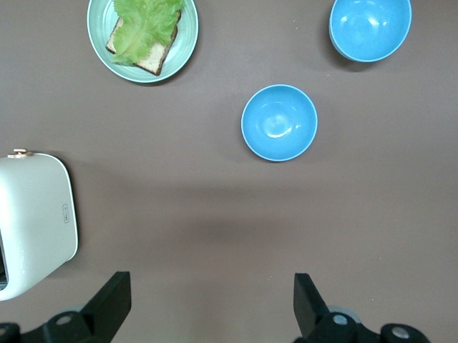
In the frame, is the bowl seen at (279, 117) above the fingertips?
Yes.
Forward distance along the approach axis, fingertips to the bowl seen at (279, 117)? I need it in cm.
37cm.
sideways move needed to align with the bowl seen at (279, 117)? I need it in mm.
About 101mm right, I think.
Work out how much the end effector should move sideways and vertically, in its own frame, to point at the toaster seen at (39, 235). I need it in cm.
Move 31cm left and 6cm down.
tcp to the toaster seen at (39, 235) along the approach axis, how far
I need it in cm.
29cm along the approach axis.
